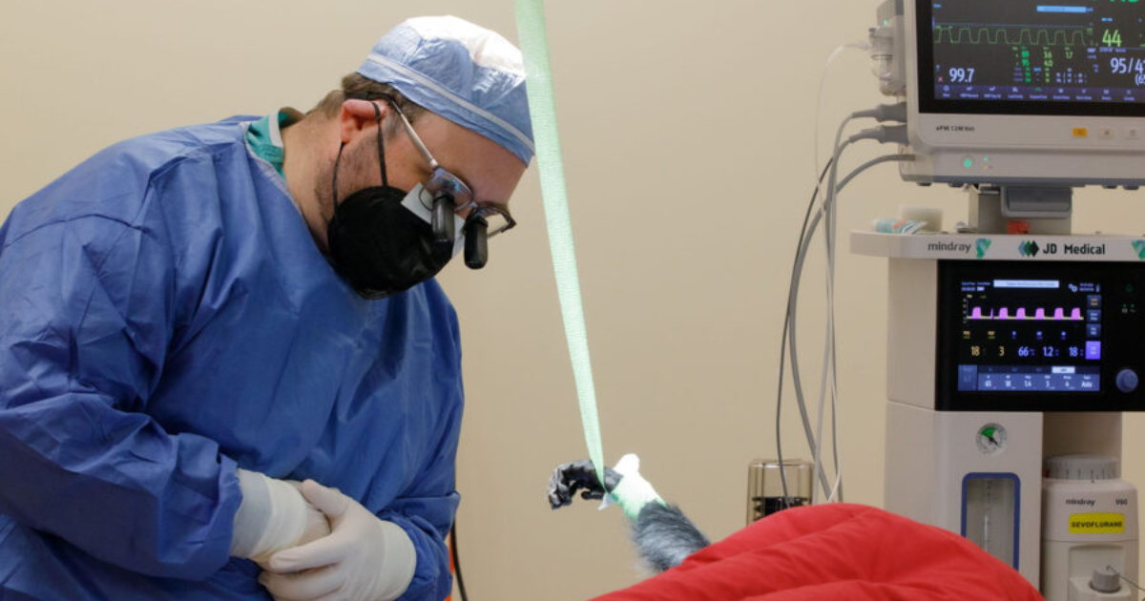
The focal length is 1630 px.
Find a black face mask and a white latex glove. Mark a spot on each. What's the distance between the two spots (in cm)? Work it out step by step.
Black face mask: pixel (382, 239), depth: about 160.3 cm
White latex glove: pixel (273, 517), depth: about 152.3 cm
Gap across the image: about 27.9 cm
Depth gap = 160.3 - 152.3 = 8.0 cm
Total distance = sqrt(gap across the image^2 + depth gap^2) = sqrt(27.9^2 + 8.0^2) = 29.0 cm
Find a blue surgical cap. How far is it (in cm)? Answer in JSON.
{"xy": [458, 78], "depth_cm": 162.5}
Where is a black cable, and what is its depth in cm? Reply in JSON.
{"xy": [785, 336], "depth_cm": 202.6}
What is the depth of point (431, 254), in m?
1.624
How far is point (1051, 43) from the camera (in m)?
1.812
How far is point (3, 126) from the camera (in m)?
2.461
